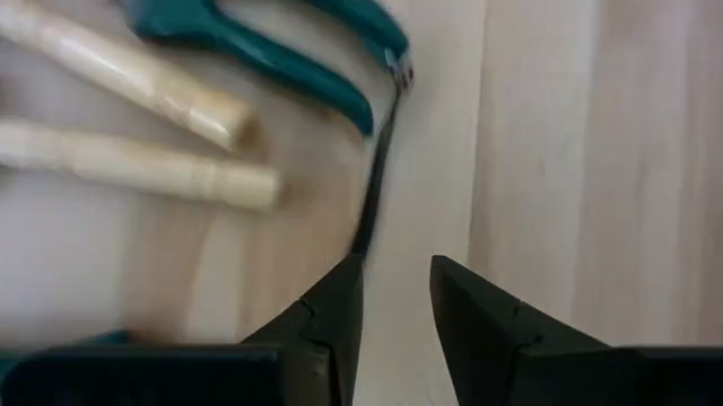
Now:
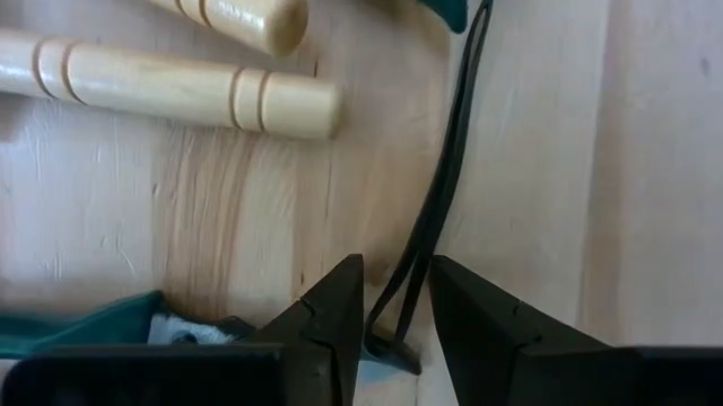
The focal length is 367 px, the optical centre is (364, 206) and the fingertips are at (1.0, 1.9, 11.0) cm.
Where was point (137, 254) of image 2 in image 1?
[107, 298]
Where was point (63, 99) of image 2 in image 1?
[57, 173]
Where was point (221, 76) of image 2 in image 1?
[190, 159]
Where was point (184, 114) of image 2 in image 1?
[160, 186]
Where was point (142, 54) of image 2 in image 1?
[129, 142]
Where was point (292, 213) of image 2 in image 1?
[241, 269]
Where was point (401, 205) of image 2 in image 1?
[328, 261]
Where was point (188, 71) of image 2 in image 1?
[163, 155]
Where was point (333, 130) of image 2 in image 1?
[275, 202]
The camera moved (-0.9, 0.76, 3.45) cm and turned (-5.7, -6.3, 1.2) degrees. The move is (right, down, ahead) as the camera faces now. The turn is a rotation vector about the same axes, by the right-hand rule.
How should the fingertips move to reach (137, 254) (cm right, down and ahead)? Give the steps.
Match in image 1: (107, 298)
Lens distortion: small
With the camera's turn undone = (107, 298) rotated by (5.7, 6.3, -1.2) degrees = (169, 260)
Disparity in x = 169 - 137 = 32 px
Pixels from centre = 169 - 364 = -195 px
Depth = (focal length * move right - pixels from centre * move ahead) / disparity = (367 * (-0.9) - (-195) * 3.45) / 32 = (-330.3 - (-672.75)) / 32 = 342.45 / 32 = 10.7 cm
Right of the camera = (x - centre x) * depth / focal length = (137 - 364) * 10.7 / 367 = -6.6 cm
Down from the camera = (y - centre y) * depth / focal length = (254 - 206) * 10.7 / 367 = 1.4 cm
From the fingertips = (right, down, depth) - fingertips = (-6.6, 1.4, 10.7) - (1.0, 1.9, 11.0) = (-7.6, -0.5, -0.3) cm
Between the fingers? no
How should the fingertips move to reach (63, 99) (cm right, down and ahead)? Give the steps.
Match in image 1: (57, 173)
Lens distortion: small
With the camera's turn undone = (57, 173) rotated by (5.7, 6.3, -1.2) degrees = (116, 146)
Disparity in x = 116 - 63 = 53 px
Pixels from centre = 116 - 364 = -248 px
Depth = (focal length * move right - pixels from centre * move ahead) / disparity = (367 * (-0.9) - (-248) * 3.45) / 53 = (-330.3 - (-855.6)) / 53 = 525.3 / 53 = 9.9 cm
Right of the camera ≈ -8.3 cm
Down from the camera ≈ -2.9 cm
From the fingertips = (right, down, depth) - fingertips = (-8.3, -2.9, 9.9) - (1.0, 1.9, 11.0) = (-9.3, -4.8, -1.1) cm
Between the fingers? no
